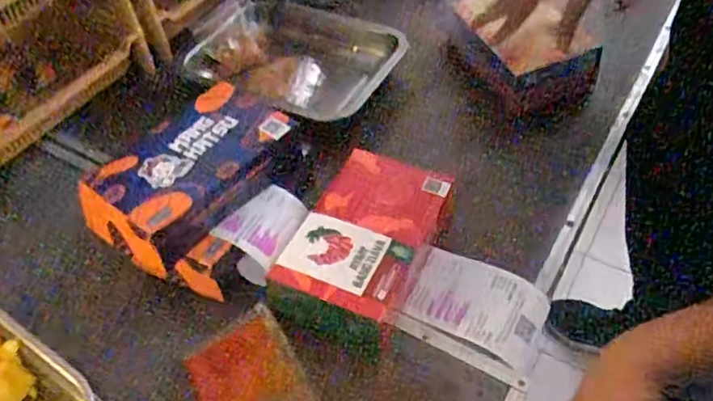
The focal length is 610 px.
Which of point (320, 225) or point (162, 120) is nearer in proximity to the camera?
point (320, 225)

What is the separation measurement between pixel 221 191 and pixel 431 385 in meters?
0.25

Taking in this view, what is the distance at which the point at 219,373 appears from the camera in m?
0.51

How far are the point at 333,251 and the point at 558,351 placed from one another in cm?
20.8

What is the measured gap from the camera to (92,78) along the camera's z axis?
77.8 centimetres

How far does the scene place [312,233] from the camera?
21.59 inches

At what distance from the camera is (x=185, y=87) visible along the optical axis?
752mm

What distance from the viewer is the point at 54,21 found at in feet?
2.39

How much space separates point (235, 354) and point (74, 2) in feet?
1.58

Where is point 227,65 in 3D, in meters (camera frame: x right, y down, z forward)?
(-0.168, -0.177, 0.796)

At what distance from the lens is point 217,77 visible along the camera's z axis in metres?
0.79

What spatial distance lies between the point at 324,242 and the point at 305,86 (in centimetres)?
28.7

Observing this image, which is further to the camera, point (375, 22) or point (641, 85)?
point (375, 22)

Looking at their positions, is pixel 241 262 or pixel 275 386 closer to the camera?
pixel 275 386

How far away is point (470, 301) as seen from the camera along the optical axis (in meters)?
0.55

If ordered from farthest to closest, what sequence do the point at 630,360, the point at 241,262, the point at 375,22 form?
the point at 375,22
the point at 241,262
the point at 630,360

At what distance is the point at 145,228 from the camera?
503mm

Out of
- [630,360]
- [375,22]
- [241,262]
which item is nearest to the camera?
[630,360]

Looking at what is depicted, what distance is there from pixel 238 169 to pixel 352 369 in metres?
0.20

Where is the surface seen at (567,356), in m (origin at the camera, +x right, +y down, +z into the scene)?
(0.177, 0.131, 0.511)

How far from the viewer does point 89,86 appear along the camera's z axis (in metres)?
0.78

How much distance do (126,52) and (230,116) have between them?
0.29 metres

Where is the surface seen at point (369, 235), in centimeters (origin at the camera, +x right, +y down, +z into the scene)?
(1.1, 3.1, 54.2)
